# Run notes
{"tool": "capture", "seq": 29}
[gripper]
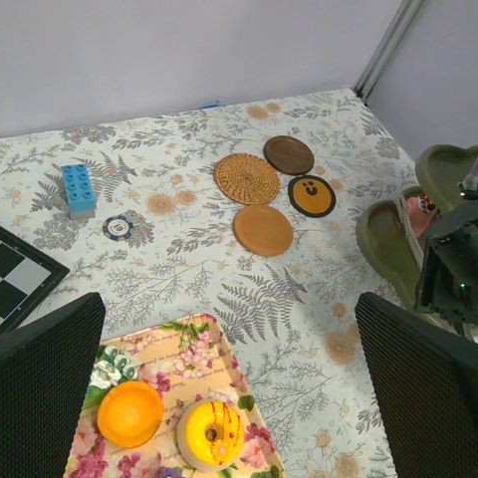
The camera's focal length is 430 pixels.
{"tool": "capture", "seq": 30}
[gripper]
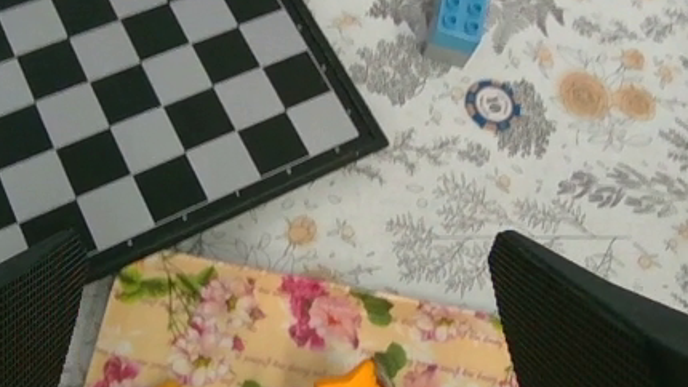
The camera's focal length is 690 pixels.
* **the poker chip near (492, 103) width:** 4.2cm
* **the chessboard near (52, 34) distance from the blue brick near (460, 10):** 27.7cm
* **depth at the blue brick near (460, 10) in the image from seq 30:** 47.8cm
